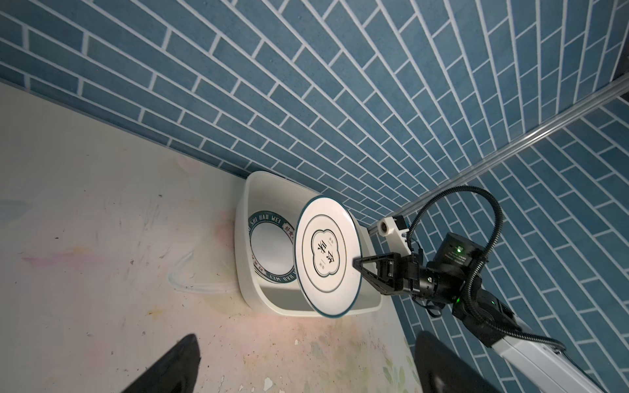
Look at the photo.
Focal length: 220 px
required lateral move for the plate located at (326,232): Right
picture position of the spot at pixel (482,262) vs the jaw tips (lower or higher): Higher
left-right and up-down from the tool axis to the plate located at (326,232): Right by 0.031 metres, down by 0.114 metres
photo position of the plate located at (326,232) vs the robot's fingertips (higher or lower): Higher
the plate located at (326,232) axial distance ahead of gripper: 0.258 metres
